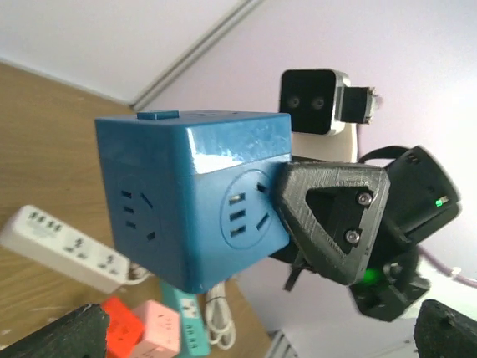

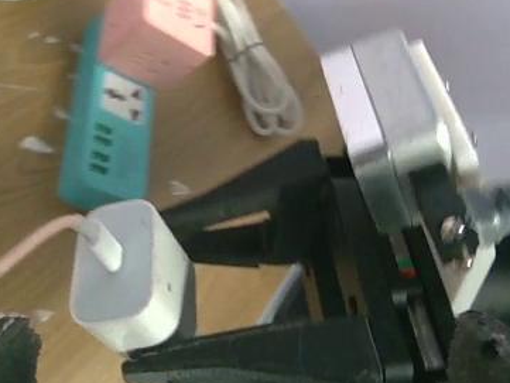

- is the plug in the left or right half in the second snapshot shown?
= left
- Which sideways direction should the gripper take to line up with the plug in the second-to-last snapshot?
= left
